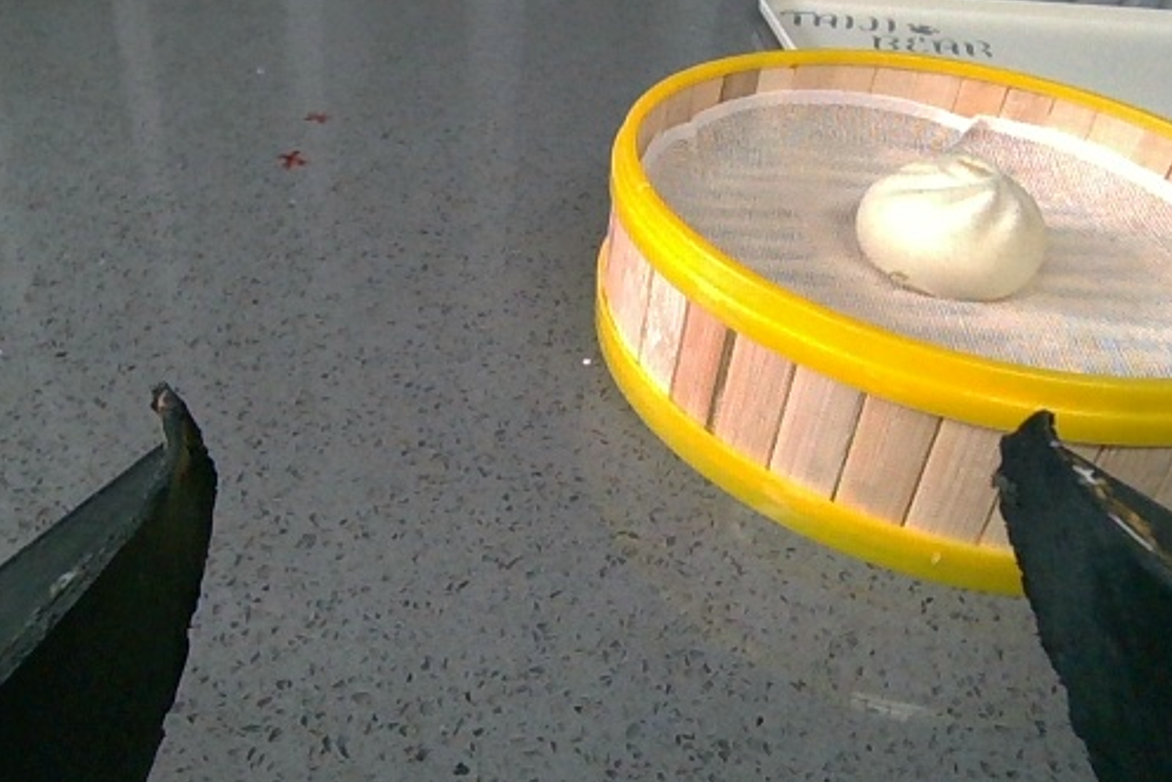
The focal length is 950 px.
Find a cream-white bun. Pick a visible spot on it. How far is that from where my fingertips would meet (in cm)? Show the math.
Where the fingertips would meet: pixel (596, 463), depth ≈ 10.2 cm
Cream-white bun: pixel (948, 225), depth ≈ 29.0 cm
Forward = object depth - fingertip depth = 29.0 - 10.2 = 18.8 cm
Right of the fingertips ≈ 12.5 cm
Down from the fingertips ≈ -3.3 cm
Straight-line distance = sqrt(forward^2 + right^2 + down^2) = sqrt(18.8^2 + 12.5^2 + (-3.3)^2) = 22.8 cm
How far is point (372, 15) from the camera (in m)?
0.63
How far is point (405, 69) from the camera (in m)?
0.54
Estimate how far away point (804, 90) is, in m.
0.39
